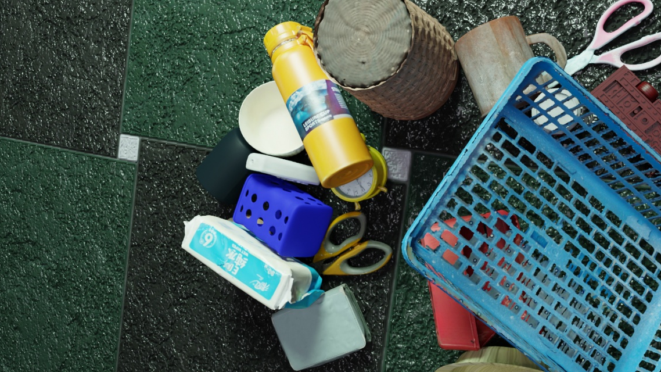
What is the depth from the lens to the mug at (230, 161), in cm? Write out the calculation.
Edges: (251, 146), (209, 194)
Real size across the line of sight: about 9.9 cm
Size in pixels = sqrt((251 - 209)^2 + (194 - 146)^2) = 64 px
Focal length: about 530 px
Distance = focal length * real size / size in pixels = 530 * 9.9 / 64 = 82.0 cm
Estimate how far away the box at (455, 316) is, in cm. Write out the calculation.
Edges: (479, 224), (479, 349)
Real size across the line of sight: about 16.0 cm
Size in pixels = 349 - 224 = 125 px
Distance = focal length * real size / size in pixels = 530 * 16.0 / 125 = 67.8 cm
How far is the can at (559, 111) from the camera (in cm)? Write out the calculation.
Edges: (531, 110), (582, 110)
Real size across the line of sight: about 6.3 cm
Size in pixels = 582 - 531 = 51 px
Distance = focal length * real size / size in pixels = 530 * 6.3 / 51 = 65.5 cm
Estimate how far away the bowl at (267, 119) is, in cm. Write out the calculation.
Edges: (257, 86), (289, 156)
Real size across the line of sight: about 11.5 cm
Size in pixels = sqrt((289 - 257)^2 + (156 - 86)^2) = 77 px
Distance = focal length * real size / size in pixels = 530 * 11.5 / 77 = 79.2 cm
